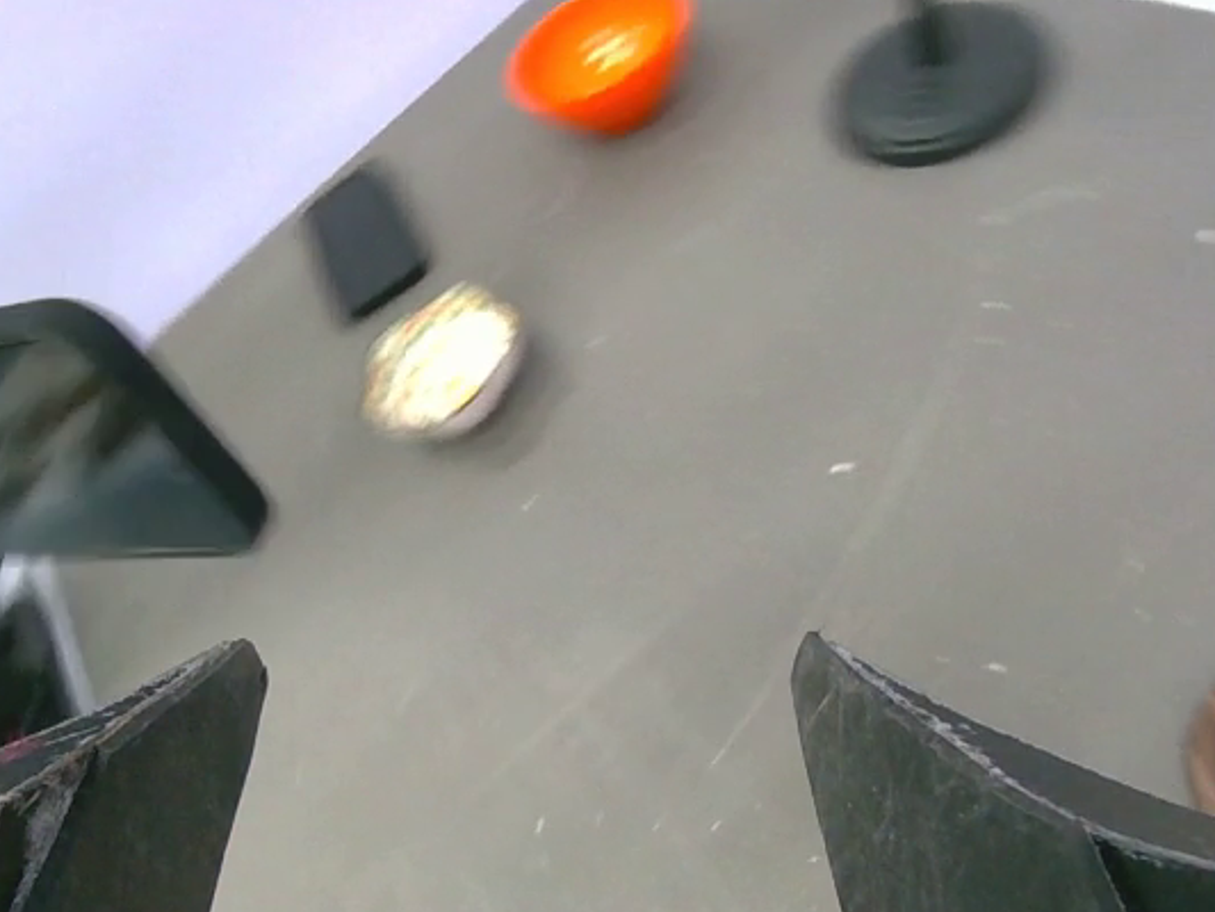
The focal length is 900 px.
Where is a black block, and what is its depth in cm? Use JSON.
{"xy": [365, 240], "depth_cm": 64.5}
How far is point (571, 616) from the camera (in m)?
0.434
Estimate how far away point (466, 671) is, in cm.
44.5
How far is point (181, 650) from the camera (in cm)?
54.1
